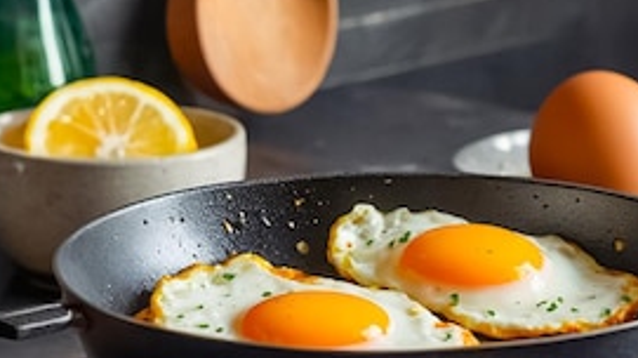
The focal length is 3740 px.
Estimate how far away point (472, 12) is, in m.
1.838
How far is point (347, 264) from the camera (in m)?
1.292
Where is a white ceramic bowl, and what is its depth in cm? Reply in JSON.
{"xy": [85, 182], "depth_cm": 140.4}
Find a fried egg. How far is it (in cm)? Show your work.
Position in the image: (295, 309)
Opposite edges: (154, 290), (474, 335)
Size in the image = √((474 - 154)² + (335 - 290)²) = 323 px
Real size ≈ 10.6 cm
Depth = focal length · real size / size in the image = 3740 · 10.6 / 323 = 122.7 cm
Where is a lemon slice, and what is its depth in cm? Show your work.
Position in the image: (109, 121)
Opposite edges: (29, 121), (191, 128)
Size in the image = √((191 - 29)² + (128 - 121)²) = 162 px
Real size ≈ 6.3 cm
Depth = focal length · real size / size in the image = 3740 · 6.3 / 162 = 145.4 cm
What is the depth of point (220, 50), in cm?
164.6
